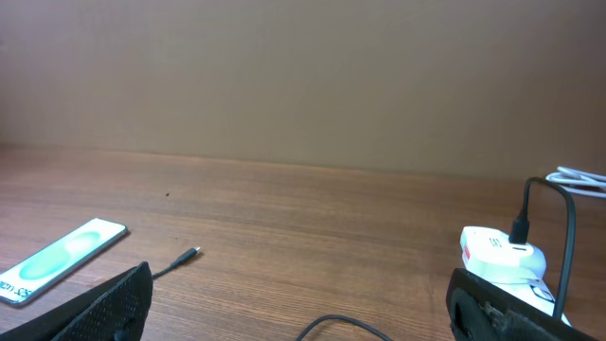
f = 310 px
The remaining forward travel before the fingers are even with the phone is seven inches.
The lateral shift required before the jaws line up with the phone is twelve inches left.
